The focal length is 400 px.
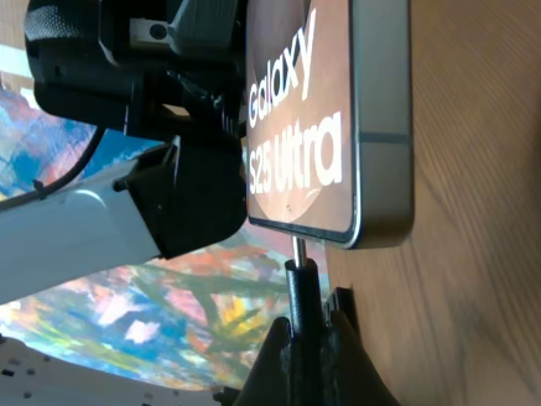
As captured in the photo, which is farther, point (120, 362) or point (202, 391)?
point (120, 362)

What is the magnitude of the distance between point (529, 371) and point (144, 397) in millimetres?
299

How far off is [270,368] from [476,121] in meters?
0.356

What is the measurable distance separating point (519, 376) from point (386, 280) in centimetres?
20.1

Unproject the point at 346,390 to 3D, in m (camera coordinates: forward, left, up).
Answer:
(0.061, -0.012, -0.029)

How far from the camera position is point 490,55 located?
354mm

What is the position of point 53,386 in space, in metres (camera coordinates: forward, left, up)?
(0.325, 0.168, -0.143)

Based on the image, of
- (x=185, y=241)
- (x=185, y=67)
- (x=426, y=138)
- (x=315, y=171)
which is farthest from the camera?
(x=426, y=138)

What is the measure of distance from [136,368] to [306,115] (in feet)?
5.130

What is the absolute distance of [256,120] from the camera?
10.6 cm

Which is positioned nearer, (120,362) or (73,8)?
(73,8)

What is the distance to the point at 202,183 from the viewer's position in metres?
0.233

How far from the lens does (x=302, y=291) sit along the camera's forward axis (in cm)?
8.9

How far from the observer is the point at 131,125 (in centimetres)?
22.9

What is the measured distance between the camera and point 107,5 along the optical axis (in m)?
0.144

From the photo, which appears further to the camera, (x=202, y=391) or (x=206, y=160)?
(x=202, y=391)

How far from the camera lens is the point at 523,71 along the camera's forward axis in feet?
1.014

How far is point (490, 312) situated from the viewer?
0.290 m

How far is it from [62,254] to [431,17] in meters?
0.474

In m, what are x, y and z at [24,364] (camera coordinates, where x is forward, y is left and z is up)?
(0.327, 0.192, -0.126)

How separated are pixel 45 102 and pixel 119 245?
0.301 feet

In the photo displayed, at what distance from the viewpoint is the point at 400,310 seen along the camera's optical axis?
40.8cm

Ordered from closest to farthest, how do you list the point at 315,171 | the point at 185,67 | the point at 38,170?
1. the point at 315,171
2. the point at 185,67
3. the point at 38,170
